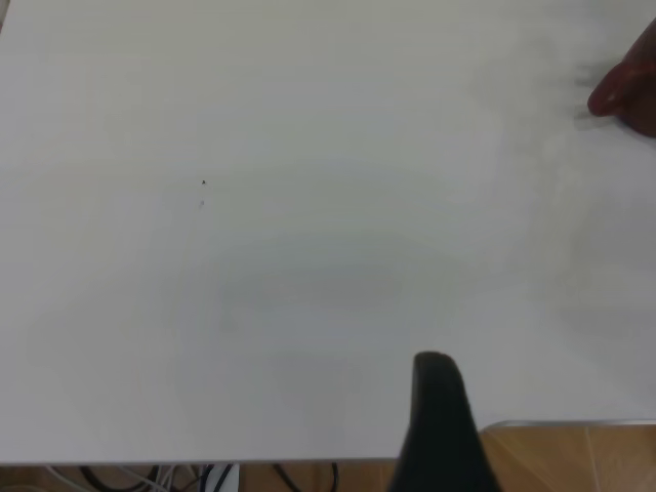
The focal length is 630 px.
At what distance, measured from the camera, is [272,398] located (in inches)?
18.35

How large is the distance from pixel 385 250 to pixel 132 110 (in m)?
0.274

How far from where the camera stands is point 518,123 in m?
0.575

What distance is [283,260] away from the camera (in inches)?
20.32

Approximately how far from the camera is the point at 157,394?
0.469 metres

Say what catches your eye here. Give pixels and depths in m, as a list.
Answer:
- cup (630,86): 0.531 m

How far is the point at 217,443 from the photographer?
0.453 metres

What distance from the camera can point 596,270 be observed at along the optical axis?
20.02 inches

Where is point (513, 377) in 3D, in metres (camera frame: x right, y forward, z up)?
(0.133, 0.471, -0.093)

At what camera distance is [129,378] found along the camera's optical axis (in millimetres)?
474

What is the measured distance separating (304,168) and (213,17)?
206 mm

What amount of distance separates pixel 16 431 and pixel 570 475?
1.064m

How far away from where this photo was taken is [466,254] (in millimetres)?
516

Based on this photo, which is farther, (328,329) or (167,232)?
(167,232)

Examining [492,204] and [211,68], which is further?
[211,68]

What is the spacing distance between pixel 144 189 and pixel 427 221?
0.247 m

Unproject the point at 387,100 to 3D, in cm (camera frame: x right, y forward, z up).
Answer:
(5.0, 58.9, 14.3)

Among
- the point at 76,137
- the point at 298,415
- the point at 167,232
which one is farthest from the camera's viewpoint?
the point at 76,137
